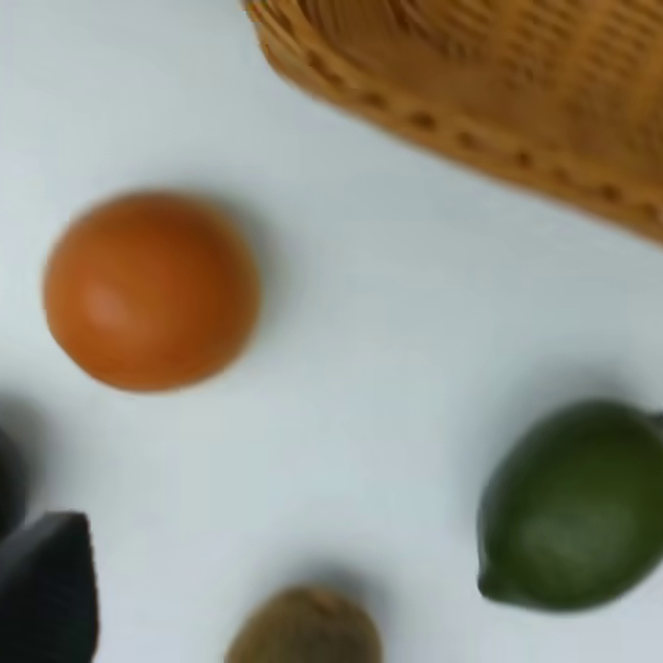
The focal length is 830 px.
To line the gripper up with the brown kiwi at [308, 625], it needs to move 20 mm left.
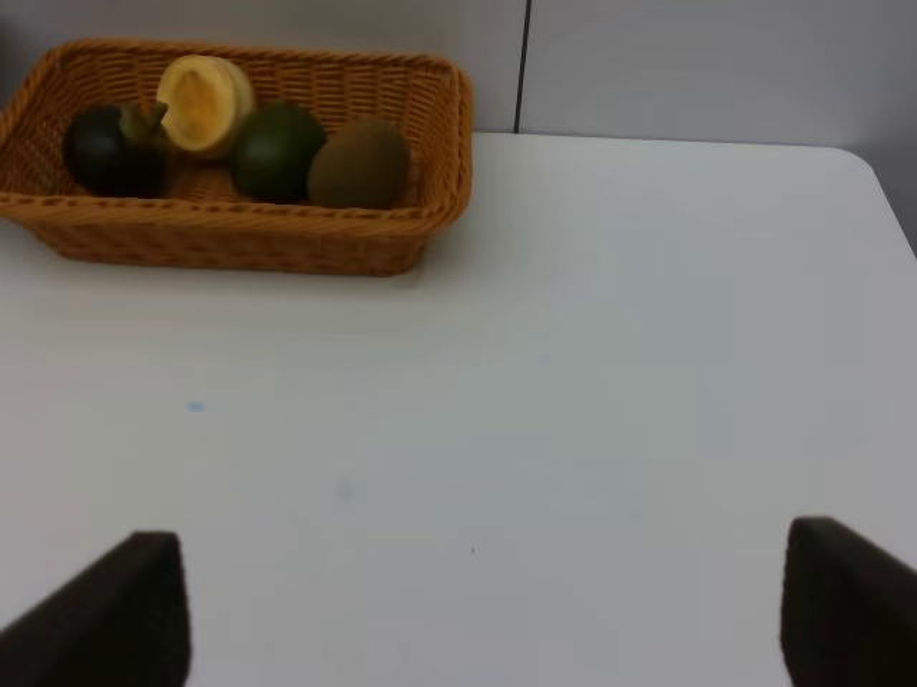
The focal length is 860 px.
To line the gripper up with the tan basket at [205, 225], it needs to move 144 mm left.
